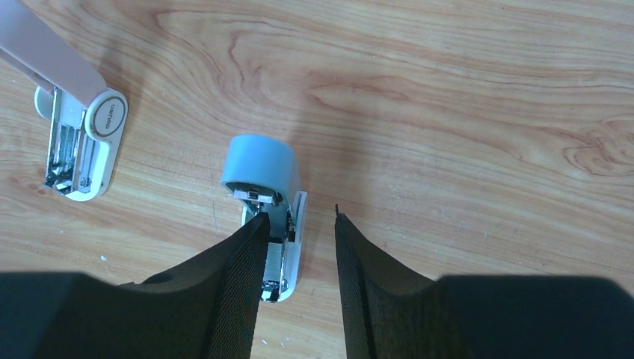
How far to the left or right of where the gripper is pointing is the stapler at [84, 108]?
Answer: Something like 3.8 inches left.
